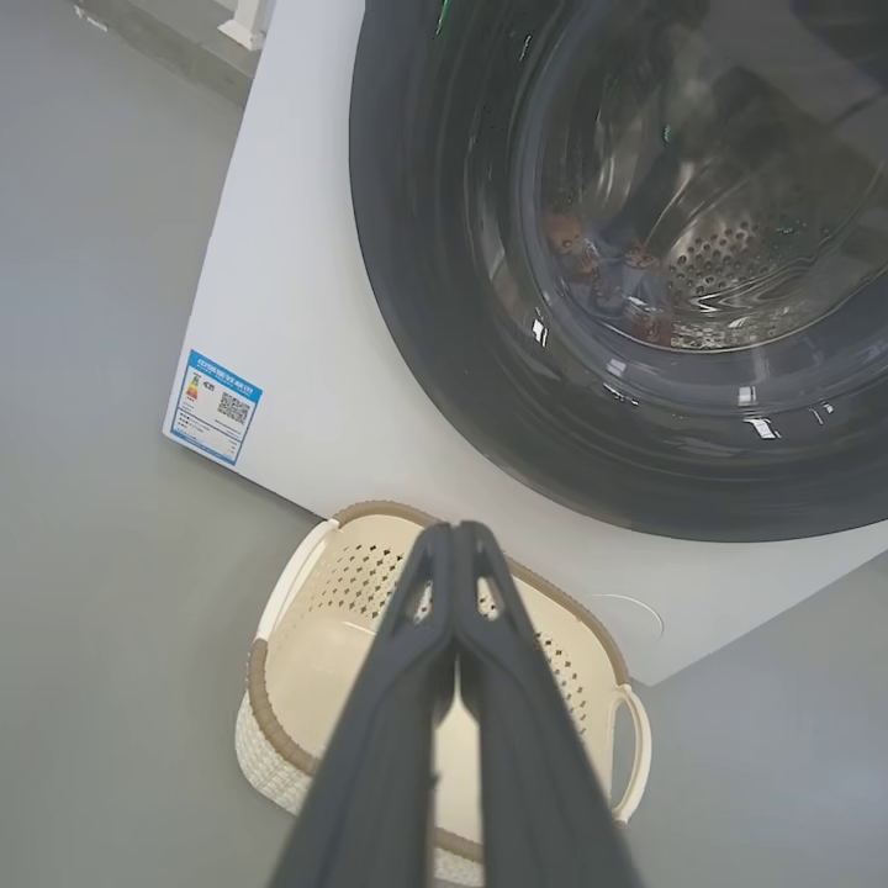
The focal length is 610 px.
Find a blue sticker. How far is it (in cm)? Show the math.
Position in the image: (218, 405)
Endpoints: (175, 395), (249, 422)
Apparent size = sqrt((249 - 175)^2 + (422 - 395)^2) = 79 px
True size ≈ 7.1 cm
Depth = focal length * true size / apparent size = 610 * 7.1 / 79 = 54.8 cm
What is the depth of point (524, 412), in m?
0.425
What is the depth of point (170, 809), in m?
0.398
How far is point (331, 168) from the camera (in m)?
0.385
